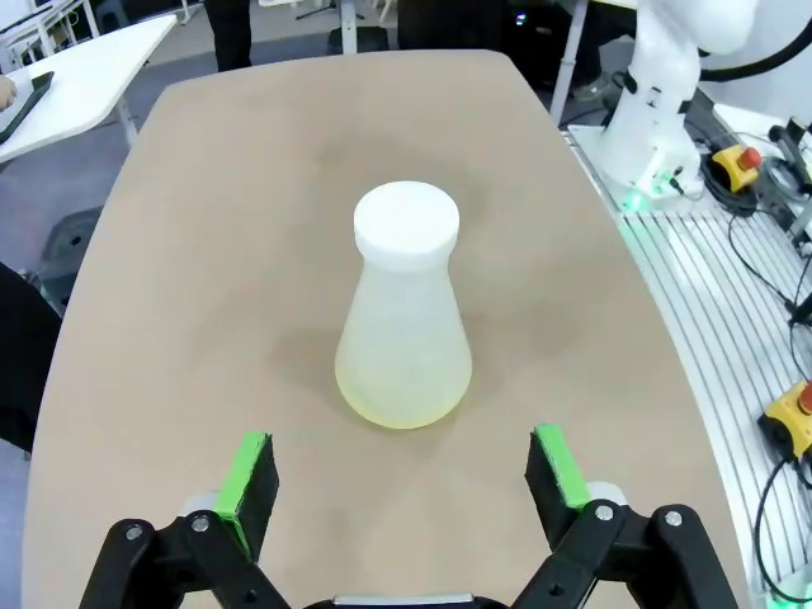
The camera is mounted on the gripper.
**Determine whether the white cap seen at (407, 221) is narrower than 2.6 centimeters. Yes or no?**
No.

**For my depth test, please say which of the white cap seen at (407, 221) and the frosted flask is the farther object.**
I think the frosted flask.

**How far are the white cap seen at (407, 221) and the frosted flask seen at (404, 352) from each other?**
It's about 8.0 centimeters.

